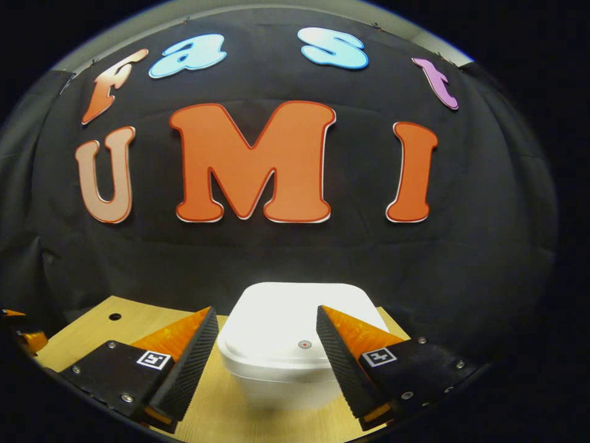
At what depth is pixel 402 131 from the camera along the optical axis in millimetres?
374

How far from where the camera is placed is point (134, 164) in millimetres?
321

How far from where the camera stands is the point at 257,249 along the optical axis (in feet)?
1.421

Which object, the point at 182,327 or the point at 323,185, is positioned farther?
the point at 323,185

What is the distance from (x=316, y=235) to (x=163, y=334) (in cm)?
38.0

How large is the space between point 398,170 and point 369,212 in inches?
5.44

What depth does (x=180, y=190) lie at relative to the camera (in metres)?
0.360

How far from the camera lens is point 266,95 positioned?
32.0 centimetres

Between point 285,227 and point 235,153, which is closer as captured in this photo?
point 235,153

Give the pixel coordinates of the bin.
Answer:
[286, 368]

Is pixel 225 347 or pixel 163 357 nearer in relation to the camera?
pixel 163 357

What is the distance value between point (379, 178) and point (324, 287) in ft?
0.946

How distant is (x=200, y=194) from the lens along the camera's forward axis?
36.7 cm

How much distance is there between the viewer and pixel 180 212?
0.376 m

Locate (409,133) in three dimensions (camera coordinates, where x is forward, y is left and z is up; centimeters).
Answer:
(37.7, -28.9, 23.8)

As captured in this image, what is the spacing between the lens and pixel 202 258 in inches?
16.86

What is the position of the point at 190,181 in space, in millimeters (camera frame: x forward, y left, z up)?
(354, 208, 95)

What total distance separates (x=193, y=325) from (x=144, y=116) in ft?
1.584
